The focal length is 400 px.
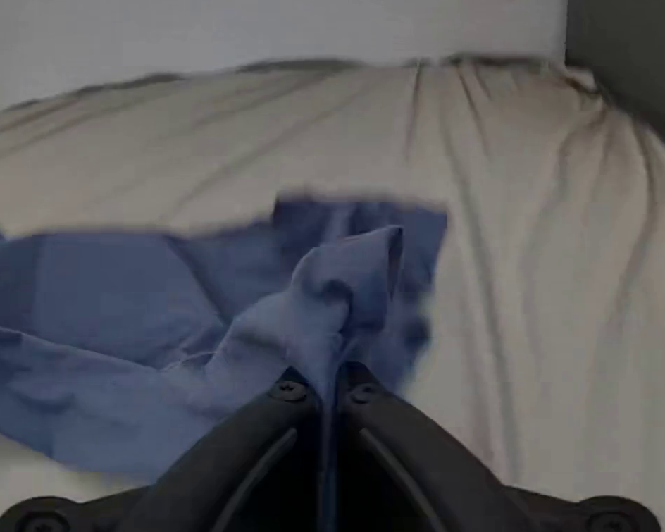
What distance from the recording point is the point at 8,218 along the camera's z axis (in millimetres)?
509

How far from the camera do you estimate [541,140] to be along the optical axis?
0.58 m

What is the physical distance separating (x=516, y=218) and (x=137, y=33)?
112.9 centimetres

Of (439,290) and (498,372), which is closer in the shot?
(498,372)

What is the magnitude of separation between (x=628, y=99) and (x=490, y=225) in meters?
0.61

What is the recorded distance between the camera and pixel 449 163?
1.760 feet

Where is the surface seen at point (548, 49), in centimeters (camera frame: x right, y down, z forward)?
(63.7, -60.2, 93.6)

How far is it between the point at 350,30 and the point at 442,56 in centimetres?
26.9

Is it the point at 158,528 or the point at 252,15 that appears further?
the point at 252,15

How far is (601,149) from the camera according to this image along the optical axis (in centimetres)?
54.4

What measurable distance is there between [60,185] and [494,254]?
0.67m

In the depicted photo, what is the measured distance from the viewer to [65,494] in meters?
0.22

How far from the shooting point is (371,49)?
0.98 m

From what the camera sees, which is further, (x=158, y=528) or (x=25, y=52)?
(x=25, y=52)

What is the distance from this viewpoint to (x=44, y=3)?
2.799 feet

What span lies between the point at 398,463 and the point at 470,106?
0.77 metres

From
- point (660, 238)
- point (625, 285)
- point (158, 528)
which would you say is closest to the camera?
point (158, 528)

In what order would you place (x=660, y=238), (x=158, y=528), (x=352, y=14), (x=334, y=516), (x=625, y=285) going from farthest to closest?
(x=352, y=14) → (x=660, y=238) → (x=625, y=285) → (x=334, y=516) → (x=158, y=528)

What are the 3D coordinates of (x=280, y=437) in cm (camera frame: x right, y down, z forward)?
(-1.1, 3.7, 8.1)

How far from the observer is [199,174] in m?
0.56

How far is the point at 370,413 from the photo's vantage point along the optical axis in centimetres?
8.6

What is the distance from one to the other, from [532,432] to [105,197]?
1.965 feet

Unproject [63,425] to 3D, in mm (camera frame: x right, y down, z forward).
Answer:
(-191, 124, 237)
